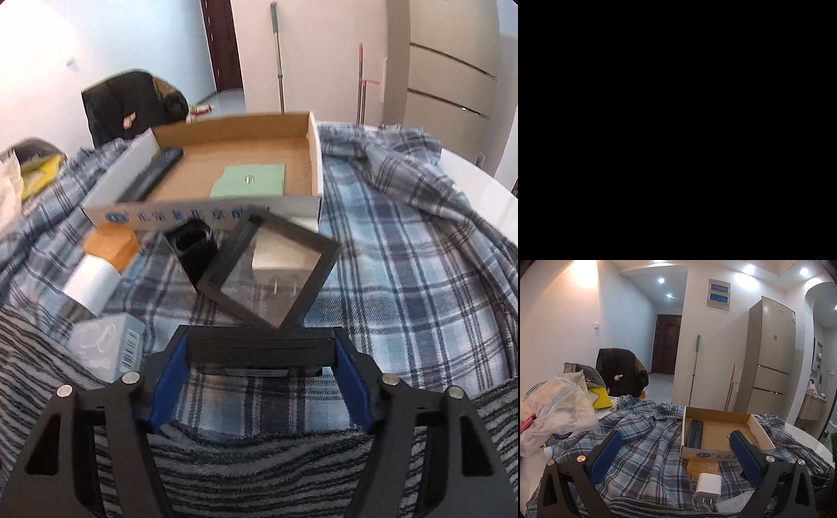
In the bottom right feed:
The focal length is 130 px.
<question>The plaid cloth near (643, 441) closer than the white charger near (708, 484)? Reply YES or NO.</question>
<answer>NO</answer>
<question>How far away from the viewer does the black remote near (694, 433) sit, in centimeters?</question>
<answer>32.0 cm</answer>
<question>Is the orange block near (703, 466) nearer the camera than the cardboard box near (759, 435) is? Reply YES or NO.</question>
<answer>YES</answer>
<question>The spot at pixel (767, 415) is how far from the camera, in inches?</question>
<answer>19.2 in</answer>
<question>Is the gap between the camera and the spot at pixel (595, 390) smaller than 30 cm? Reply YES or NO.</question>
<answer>NO</answer>
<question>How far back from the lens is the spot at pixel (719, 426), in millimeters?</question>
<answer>383 mm</answer>
